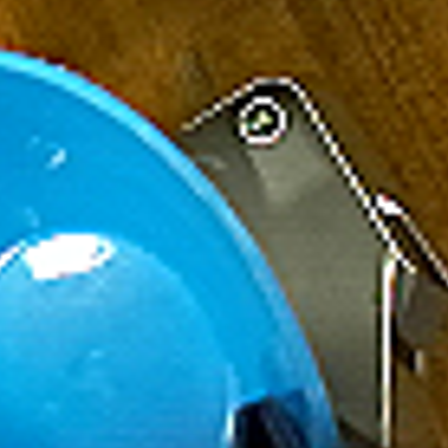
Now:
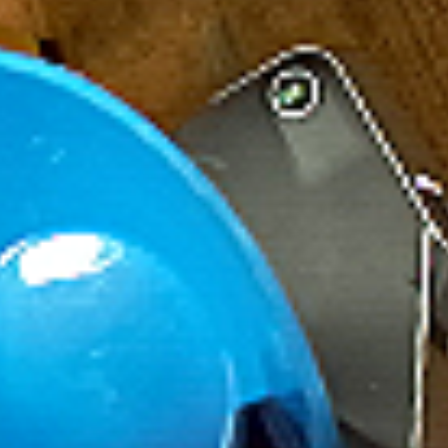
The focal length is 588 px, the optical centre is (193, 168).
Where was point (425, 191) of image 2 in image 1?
[385, 211]
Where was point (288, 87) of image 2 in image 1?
[256, 114]
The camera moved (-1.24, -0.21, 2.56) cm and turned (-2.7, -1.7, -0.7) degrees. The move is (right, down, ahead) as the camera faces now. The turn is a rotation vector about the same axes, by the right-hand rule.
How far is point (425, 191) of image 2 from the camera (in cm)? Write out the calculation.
Same point in image 1: (385, 211)
Lens distortion: small
Without the rotation = (385, 211) rotated by (2.7, 1.7, 0.7) degrees = (404, 186)
Shift in x = 404 - 425 = -21 px
Pixels from centre = 404 - 193 = 211 px
Depth = (focal length · move right - pixels from centre · move ahead) / shift = (588 · (-1.24) - 211 · 2.56) / (-21) = (-729.12 - 540.16) / (-21) = -1269.28 / (-21) = 60.4 cm
